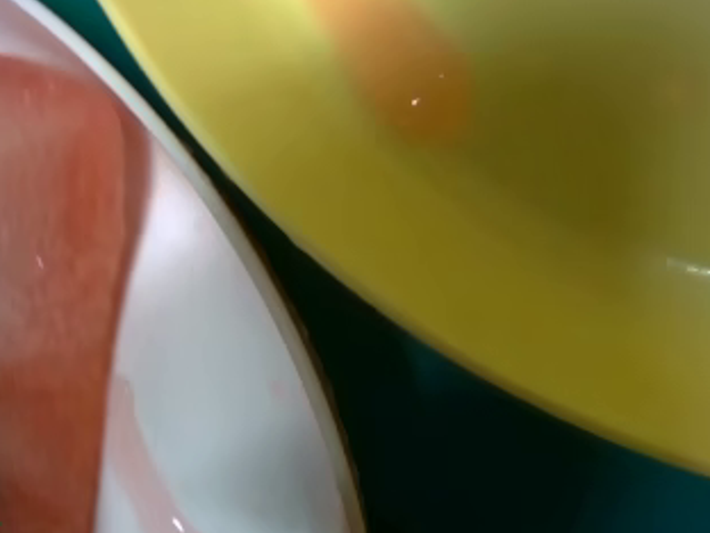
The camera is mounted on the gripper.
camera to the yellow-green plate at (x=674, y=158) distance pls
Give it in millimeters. 79 mm
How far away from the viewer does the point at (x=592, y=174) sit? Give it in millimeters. 82 mm
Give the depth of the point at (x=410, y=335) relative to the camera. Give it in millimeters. 95 mm
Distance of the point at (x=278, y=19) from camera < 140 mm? yes
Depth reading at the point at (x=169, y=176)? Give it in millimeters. 96 mm
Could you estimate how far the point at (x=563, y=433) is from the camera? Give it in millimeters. 91 mm
